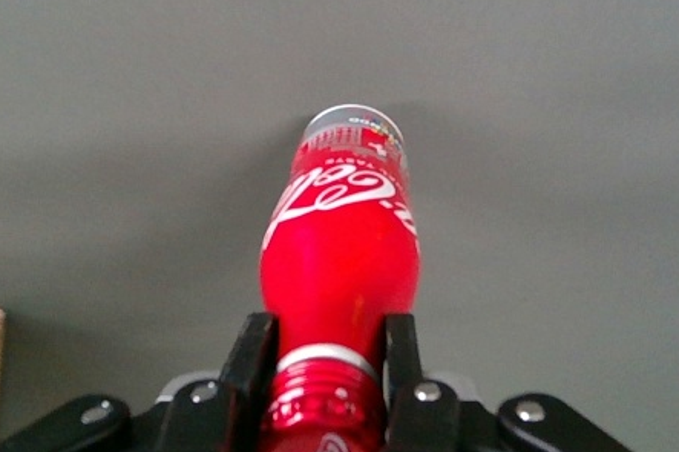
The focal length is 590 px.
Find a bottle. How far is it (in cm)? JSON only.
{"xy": [341, 256], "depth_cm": 15.5}
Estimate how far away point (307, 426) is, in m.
0.11
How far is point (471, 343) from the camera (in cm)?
38.4
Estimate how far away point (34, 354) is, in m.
0.35
